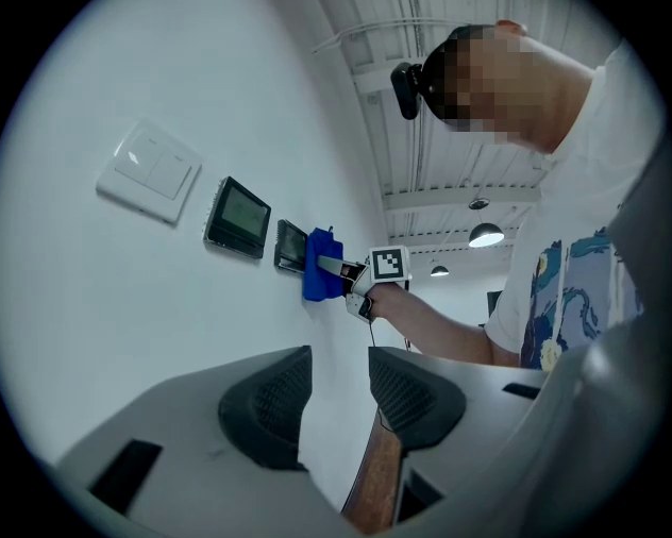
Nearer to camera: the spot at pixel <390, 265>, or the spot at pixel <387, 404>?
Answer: The spot at pixel <387, 404>
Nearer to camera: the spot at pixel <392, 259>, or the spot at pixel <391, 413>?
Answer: The spot at pixel <391, 413>
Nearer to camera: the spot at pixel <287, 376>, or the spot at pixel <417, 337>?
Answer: The spot at pixel <287, 376>
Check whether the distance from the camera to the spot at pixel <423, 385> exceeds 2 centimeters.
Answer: Yes
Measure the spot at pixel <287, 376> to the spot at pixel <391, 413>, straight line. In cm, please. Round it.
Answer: 6 centimeters
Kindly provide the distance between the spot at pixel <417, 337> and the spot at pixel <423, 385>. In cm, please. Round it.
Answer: 27 centimeters
